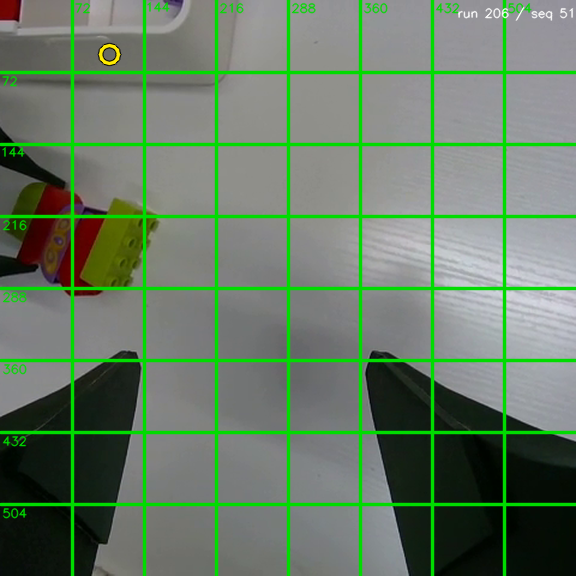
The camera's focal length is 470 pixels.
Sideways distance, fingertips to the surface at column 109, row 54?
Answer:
90 millimetres left.
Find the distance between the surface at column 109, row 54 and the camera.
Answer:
The surface at column 109, row 54 sits about 293 millimetres away.
